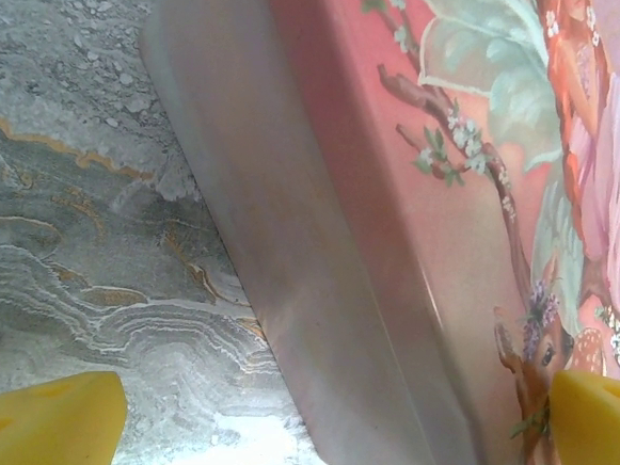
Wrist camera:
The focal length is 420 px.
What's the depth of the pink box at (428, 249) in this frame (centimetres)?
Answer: approx. 7.3 cm
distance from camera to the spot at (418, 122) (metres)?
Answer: approx. 0.073 m
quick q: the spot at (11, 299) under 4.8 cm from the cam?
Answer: no
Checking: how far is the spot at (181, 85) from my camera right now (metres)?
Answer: approx. 0.115 m
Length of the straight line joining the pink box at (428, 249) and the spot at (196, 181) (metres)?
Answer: approx. 0.082 m
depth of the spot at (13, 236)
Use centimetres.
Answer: approx. 10.5 cm
